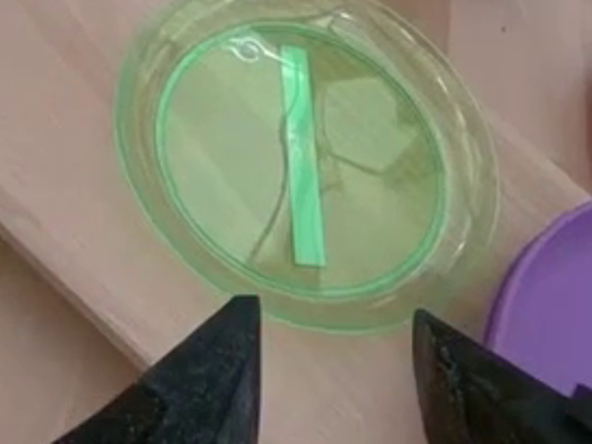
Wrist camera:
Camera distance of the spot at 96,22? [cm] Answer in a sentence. From the look of it, the spot at 96,22 is 27.2 centimeters from the camera.
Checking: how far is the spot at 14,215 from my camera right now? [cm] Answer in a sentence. The spot at 14,215 has a depth from the camera of 22.7 centimeters.
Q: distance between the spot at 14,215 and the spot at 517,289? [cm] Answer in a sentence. The distance separating the spot at 14,215 and the spot at 517,289 is roughly 17.1 centimeters.
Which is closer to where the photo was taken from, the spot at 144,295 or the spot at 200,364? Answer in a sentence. Comparing how far the spot at 144,295 and the spot at 200,364 are from the camera, the nearer is the spot at 200,364.
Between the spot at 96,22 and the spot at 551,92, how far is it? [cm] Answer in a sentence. The estimated distance from the spot at 96,22 to the spot at 551,92 is 26.4 centimeters.
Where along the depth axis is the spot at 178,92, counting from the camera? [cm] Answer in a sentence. The spot at 178,92 is at a depth of 27.2 centimeters.
